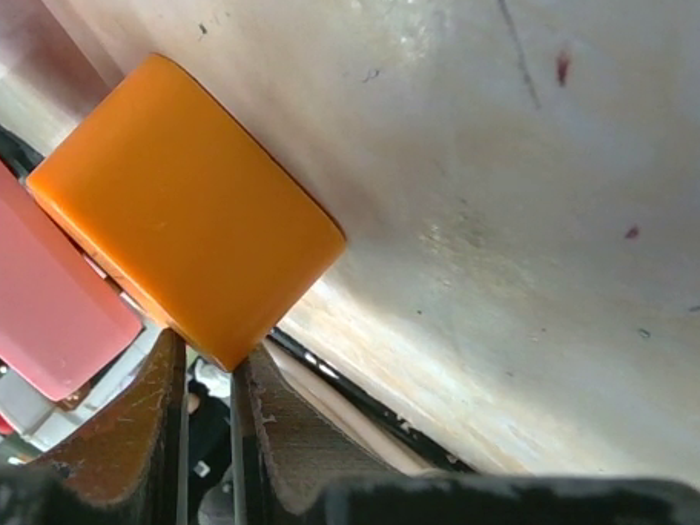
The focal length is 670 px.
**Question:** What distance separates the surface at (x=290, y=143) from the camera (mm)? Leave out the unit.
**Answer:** 100

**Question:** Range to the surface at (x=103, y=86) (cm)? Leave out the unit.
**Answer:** 14.9

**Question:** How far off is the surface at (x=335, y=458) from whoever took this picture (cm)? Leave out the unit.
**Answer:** 8.0

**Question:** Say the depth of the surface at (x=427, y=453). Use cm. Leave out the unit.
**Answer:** 22.9

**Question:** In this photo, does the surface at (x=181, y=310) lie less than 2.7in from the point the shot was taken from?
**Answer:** No

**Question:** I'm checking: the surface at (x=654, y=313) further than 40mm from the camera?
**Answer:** Yes

